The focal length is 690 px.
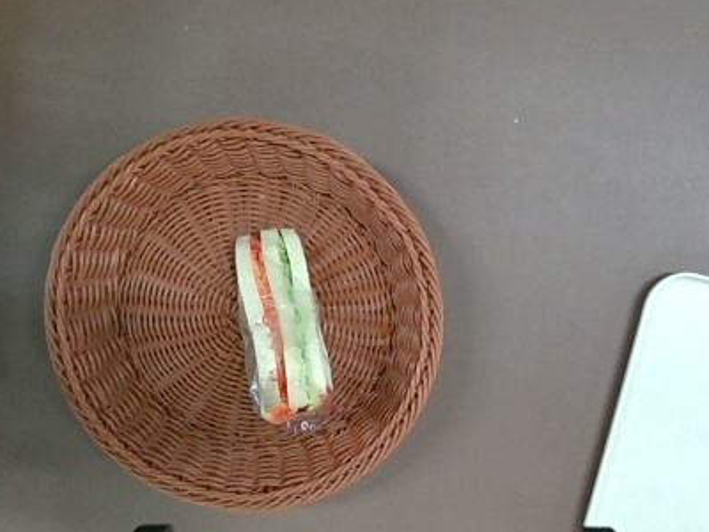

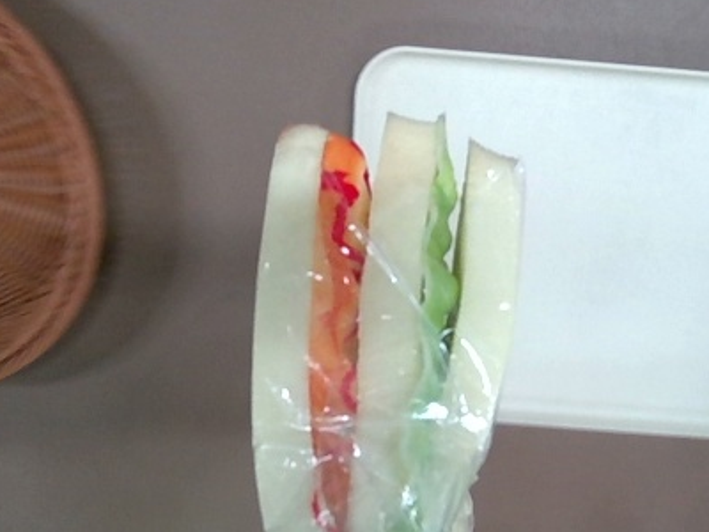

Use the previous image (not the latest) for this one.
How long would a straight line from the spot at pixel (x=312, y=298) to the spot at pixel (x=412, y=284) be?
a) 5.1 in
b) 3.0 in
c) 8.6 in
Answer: b)
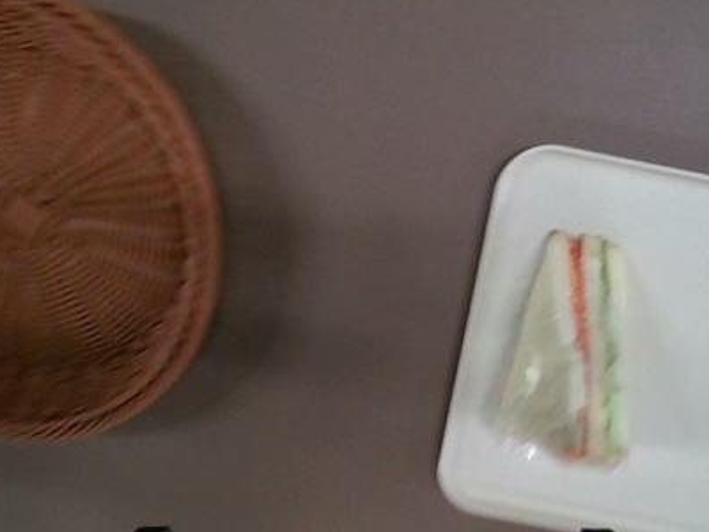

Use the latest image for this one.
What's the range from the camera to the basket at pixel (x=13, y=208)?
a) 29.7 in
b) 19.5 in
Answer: b)
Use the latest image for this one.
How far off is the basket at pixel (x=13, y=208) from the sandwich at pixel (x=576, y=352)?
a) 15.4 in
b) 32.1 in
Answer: a)
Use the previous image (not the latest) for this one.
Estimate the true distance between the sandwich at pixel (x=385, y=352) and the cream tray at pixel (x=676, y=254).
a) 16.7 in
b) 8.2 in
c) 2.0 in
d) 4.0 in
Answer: a)
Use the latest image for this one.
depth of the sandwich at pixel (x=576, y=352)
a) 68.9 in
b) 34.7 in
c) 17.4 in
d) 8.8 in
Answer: c)
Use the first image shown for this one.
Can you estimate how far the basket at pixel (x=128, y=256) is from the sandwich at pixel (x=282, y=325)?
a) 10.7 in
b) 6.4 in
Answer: b)
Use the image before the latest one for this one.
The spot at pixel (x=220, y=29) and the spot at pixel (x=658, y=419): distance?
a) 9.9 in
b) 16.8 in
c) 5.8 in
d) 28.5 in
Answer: b)
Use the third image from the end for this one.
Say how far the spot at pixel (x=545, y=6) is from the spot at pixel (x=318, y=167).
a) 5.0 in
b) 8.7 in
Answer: b)
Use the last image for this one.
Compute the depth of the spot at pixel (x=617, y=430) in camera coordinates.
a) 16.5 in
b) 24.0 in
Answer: a)
